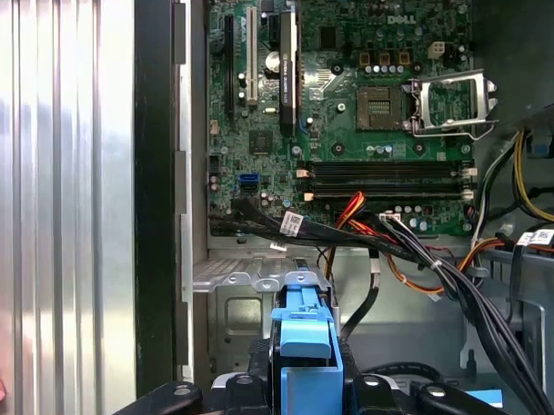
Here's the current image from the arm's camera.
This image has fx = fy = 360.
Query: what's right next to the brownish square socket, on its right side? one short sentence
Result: a silver metal frame is flipped open to the right of the socket.
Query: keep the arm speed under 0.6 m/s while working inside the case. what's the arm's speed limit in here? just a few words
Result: 0.6 m/s
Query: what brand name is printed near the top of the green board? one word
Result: dell
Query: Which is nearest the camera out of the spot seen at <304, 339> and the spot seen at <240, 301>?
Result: spot seen at <304, 339>
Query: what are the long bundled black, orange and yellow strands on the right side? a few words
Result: cables inside the computer
